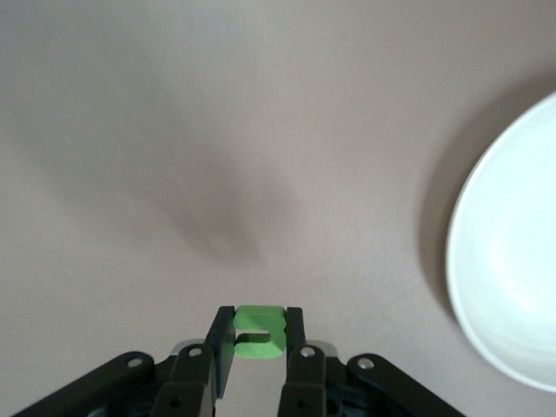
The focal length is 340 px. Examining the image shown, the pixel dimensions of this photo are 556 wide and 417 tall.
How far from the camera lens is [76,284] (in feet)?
0.73

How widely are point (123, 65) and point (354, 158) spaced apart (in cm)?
15.0

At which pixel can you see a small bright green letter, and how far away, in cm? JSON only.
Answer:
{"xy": [260, 337], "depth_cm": 15.5}

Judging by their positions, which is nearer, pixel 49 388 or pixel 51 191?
pixel 51 191

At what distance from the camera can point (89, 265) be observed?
0.726 feet

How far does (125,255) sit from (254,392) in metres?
0.13

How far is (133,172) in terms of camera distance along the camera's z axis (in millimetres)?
210

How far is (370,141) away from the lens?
0.21 m

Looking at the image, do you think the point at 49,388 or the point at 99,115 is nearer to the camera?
the point at 99,115

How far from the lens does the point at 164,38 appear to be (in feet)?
0.64

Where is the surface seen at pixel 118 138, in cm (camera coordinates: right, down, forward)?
(-10.0, -4.5, 20.6)

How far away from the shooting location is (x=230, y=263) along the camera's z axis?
0.22 metres

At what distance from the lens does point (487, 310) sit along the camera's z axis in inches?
8.78

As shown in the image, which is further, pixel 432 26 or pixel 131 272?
pixel 131 272

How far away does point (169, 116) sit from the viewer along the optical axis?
204 mm

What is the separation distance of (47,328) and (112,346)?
0.148ft

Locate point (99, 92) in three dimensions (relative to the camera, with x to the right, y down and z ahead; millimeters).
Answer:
(-109, -72, 201)

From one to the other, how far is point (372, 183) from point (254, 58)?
0.10 metres
